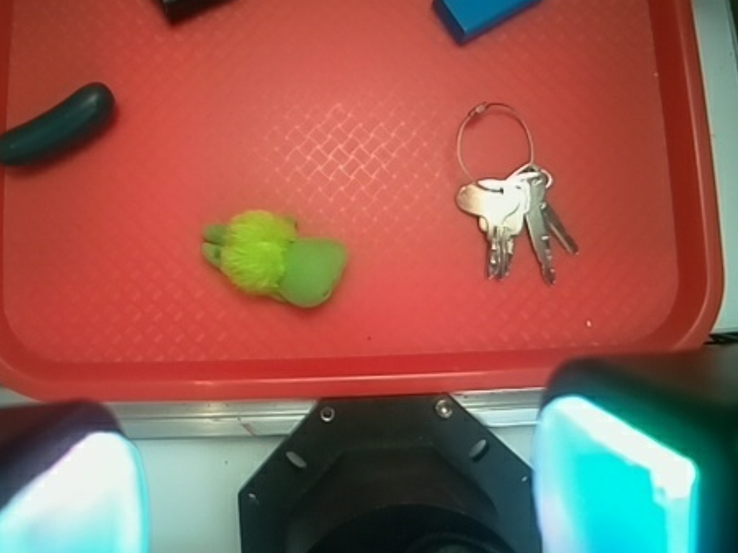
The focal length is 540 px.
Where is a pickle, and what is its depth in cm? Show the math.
Pixel: (54, 125)
Edges: (45, 112), (67, 150)
Apparent size = sqrt((67 - 45)**2 + (150 - 112)**2) = 44 px
Actual size ~ 2.2 cm
Distance = focal length * actual size / apparent size = 540 * 2.2 / 44 = 27.0 cm
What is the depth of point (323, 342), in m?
0.29
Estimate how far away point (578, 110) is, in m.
0.30
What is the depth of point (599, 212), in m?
0.30
